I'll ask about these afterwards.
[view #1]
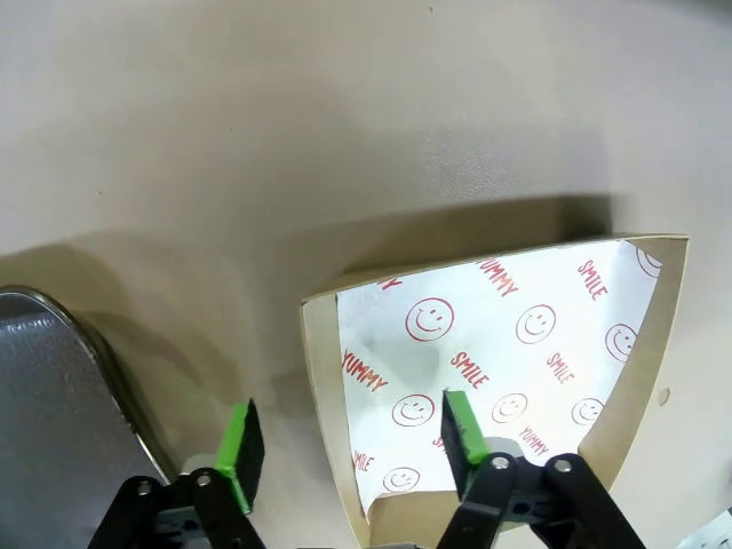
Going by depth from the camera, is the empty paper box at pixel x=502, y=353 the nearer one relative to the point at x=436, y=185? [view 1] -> no
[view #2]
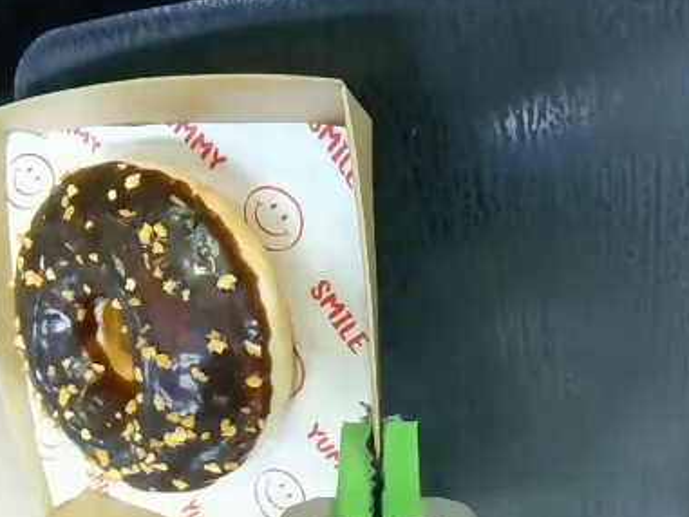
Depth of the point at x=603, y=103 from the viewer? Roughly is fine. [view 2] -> The point at x=603, y=103 is at a depth of 18cm.
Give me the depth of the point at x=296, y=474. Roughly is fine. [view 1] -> Along the camera's viewing axis, the point at x=296, y=474 is 17cm out.
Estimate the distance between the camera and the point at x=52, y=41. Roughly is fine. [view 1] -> Looking through the camera, the point at x=52, y=41 is about 9cm away.
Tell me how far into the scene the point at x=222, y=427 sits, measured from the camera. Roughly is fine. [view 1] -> The camera sees the point at x=222, y=427 at a depth of 16cm.
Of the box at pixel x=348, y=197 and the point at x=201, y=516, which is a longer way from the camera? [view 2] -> For the box at pixel x=348, y=197 versus the point at x=201, y=516, the deeper object is the point at x=201, y=516.
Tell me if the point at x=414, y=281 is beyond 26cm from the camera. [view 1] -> no
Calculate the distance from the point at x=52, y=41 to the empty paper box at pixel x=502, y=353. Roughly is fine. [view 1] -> A string stretched from the point at x=52, y=41 to the empty paper box at pixel x=502, y=353 would measure 20cm.
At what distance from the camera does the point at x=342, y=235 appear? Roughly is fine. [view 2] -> The range from the camera to the point at x=342, y=235 is 15cm.
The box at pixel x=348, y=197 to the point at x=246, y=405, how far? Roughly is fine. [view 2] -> The distance of the box at pixel x=348, y=197 from the point at x=246, y=405 is about 5cm.
